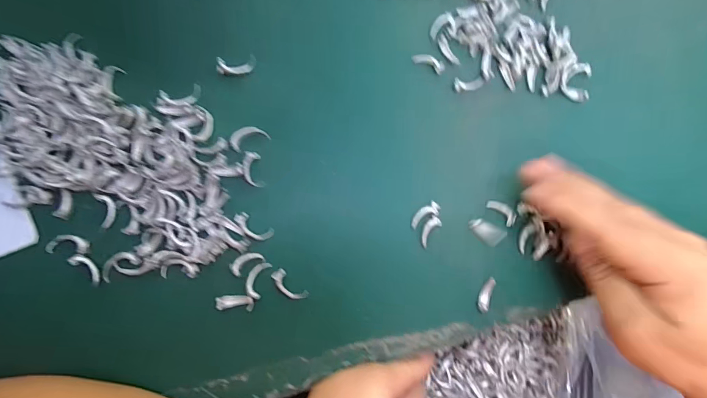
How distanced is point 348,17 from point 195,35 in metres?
0.10

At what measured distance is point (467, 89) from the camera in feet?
0.85

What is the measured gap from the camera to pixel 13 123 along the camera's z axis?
8.86 inches

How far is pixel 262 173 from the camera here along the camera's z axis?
243mm

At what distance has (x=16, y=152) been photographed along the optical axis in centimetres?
22.2

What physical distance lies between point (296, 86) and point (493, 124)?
0.13m

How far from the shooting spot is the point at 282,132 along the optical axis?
24.8 centimetres

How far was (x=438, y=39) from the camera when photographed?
25.9 centimetres

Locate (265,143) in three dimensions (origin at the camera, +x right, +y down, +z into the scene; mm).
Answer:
(-56, -35, 245)

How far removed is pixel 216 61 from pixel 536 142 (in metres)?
0.22

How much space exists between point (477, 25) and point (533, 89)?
5.8 centimetres

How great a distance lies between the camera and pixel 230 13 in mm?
247

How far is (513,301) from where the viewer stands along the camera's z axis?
252 millimetres

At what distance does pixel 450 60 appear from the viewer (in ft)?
0.85

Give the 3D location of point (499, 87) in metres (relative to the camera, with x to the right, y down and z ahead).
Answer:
(0.098, -0.075, 0.259)

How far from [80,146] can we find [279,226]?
0.12 meters

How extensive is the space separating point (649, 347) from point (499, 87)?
171mm

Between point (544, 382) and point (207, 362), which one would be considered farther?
point (544, 382)

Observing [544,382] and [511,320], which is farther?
[544,382]

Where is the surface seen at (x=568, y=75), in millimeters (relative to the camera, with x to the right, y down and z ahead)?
(147, -85, 265)

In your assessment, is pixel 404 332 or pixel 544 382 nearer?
pixel 404 332
